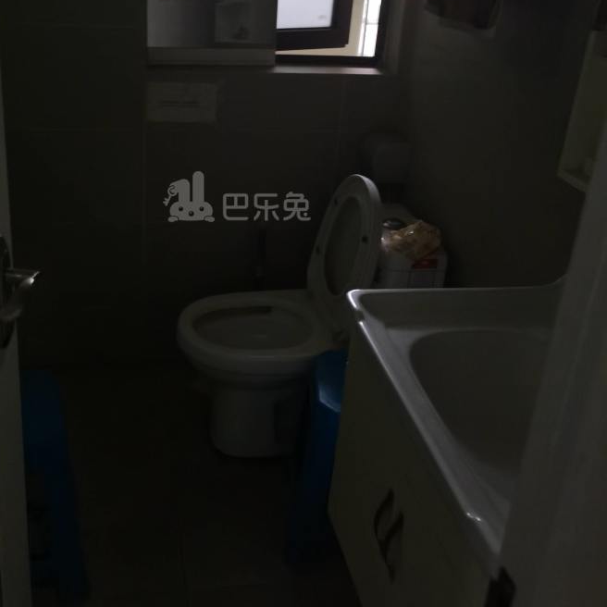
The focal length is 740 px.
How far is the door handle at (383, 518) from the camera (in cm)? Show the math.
Edge pixels: (389, 489), (377, 540)
True size ≈ 8.3 cm
Size in pixels = sqrt((389 - 377)^2 + (540 - 489)^2) = 52 px
Depth = focal length * true size / size in pixels = 740 * 8.3 / 52 = 118.1 cm
